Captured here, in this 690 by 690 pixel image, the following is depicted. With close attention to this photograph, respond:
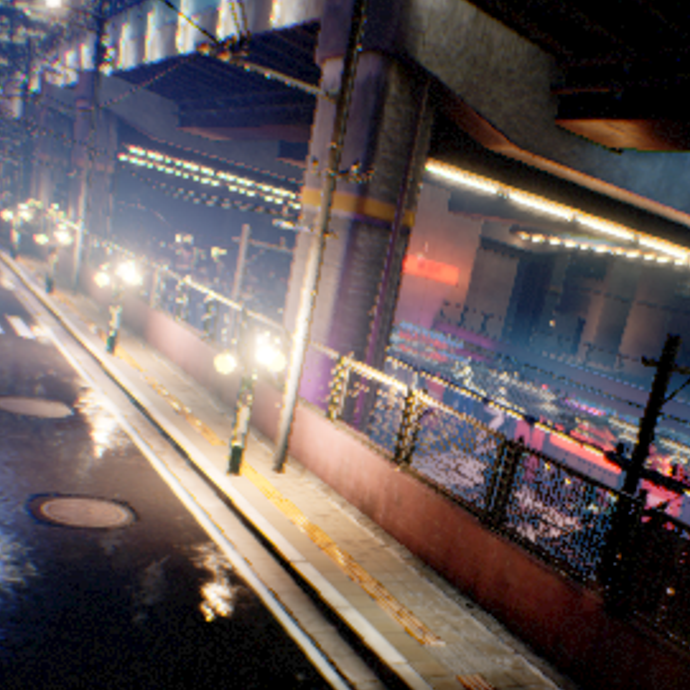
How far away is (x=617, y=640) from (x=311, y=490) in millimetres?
7133

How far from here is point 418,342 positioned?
37.1 meters

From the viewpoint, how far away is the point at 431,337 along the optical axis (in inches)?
1670

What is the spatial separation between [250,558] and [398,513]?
2.40 m

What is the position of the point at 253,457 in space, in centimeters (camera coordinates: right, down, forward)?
(-161, 216, 1552)

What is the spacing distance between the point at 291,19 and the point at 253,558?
18335 mm

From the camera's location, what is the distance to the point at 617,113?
1775 cm

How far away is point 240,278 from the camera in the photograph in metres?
26.2

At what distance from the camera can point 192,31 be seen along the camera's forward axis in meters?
34.2

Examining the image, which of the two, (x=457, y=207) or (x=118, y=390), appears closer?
(x=118, y=390)

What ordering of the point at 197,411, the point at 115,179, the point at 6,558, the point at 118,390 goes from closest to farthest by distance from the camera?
the point at 6,558, the point at 197,411, the point at 118,390, the point at 115,179

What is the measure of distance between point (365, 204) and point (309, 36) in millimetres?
8993

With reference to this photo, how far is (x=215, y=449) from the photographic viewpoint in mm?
15536

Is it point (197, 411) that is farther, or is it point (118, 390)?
point (118, 390)

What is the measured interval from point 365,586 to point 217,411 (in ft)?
30.6

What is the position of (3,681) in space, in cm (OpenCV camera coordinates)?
(-291, 294, 720)

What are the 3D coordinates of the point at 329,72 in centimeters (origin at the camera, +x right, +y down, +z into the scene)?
(-10, -588, 2059)

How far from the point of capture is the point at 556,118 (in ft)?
64.2

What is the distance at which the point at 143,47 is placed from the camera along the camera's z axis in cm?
4091

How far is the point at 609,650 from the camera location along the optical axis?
7863 millimetres

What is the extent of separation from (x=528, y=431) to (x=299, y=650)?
38033 mm

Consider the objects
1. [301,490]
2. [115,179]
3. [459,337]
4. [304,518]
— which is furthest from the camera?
[459,337]
